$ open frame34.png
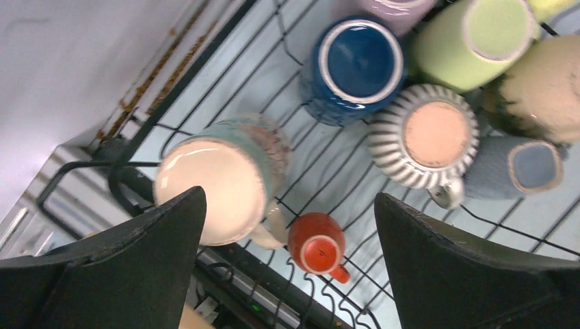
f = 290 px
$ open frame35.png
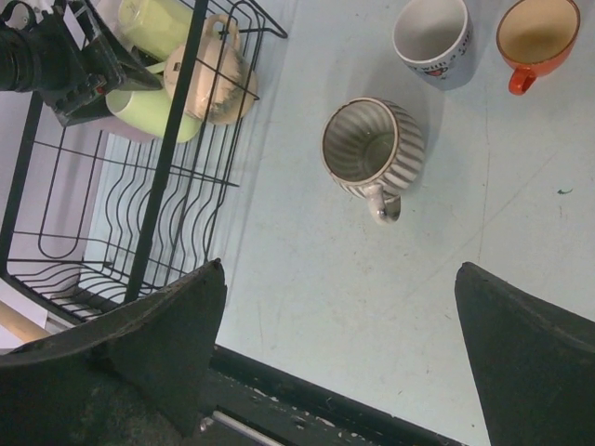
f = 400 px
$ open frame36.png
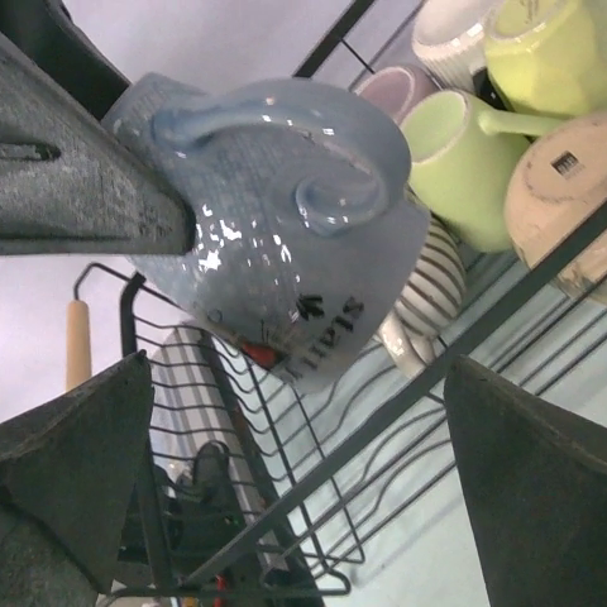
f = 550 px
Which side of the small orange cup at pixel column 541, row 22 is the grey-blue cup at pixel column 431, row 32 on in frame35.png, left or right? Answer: left
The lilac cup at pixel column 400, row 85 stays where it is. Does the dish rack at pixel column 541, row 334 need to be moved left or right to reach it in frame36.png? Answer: left
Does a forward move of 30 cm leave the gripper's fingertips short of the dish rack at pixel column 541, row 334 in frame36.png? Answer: nope
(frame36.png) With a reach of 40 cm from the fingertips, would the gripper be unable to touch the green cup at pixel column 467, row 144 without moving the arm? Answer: nope
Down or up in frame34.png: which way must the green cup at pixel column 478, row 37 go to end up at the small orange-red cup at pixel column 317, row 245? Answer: down
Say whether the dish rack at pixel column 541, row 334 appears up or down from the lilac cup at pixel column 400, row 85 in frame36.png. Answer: down
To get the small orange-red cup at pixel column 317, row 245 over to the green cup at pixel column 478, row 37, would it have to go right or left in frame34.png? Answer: right
